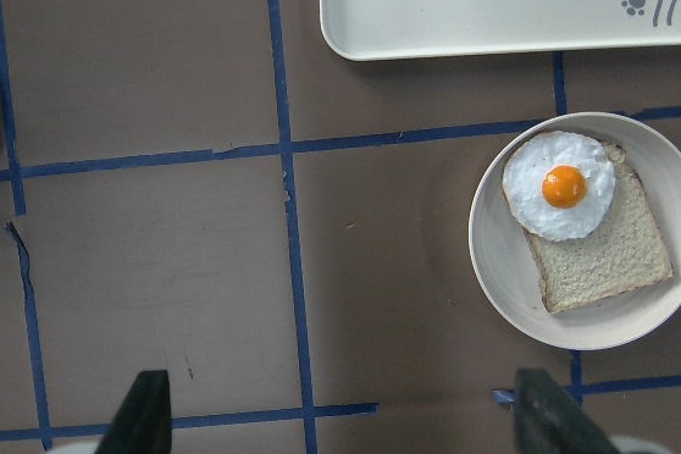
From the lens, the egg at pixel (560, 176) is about 46 centimeters away.
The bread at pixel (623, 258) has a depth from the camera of 47 centimeters.
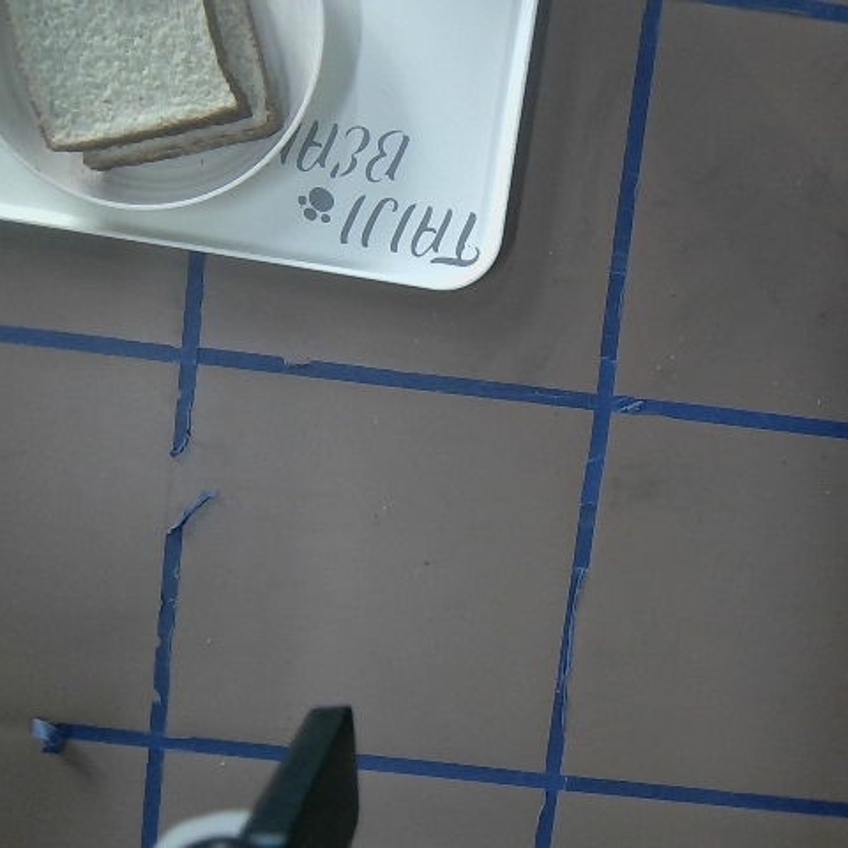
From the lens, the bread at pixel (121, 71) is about 42 centimeters away.
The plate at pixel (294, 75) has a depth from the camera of 46 centimeters.
